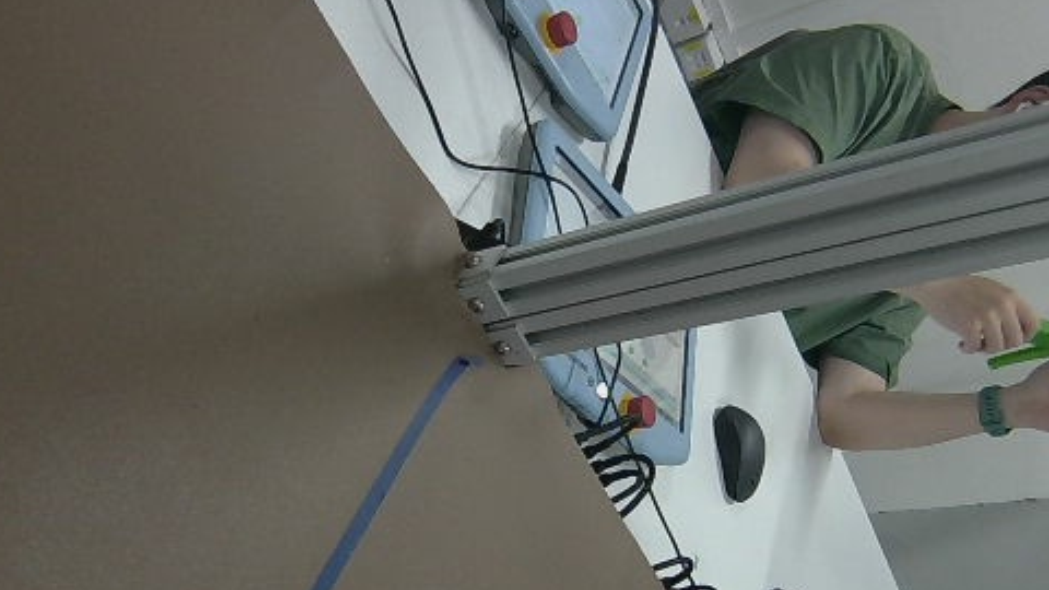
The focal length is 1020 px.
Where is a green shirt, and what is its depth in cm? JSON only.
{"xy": [857, 86], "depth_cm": 127.8}
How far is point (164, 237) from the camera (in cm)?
41.6
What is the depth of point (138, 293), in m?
0.401
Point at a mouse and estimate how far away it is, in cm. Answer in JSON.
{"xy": [739, 440], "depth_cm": 112.2}
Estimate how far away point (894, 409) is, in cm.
137.1
